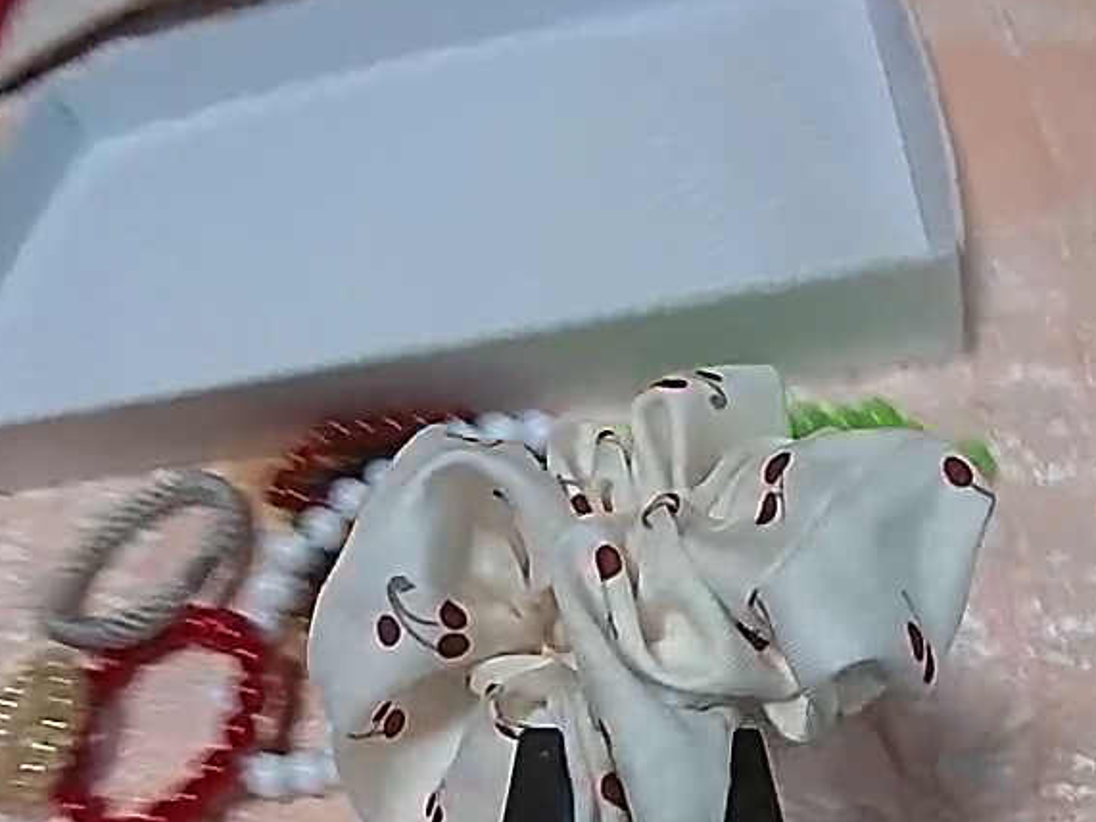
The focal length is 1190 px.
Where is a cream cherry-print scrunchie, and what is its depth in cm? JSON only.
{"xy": [701, 573], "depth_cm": 11.9}
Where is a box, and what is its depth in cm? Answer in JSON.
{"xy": [574, 164], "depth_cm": 35.6}
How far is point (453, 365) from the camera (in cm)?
27.4
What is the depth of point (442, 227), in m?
0.351
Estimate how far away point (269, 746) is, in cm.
24.4
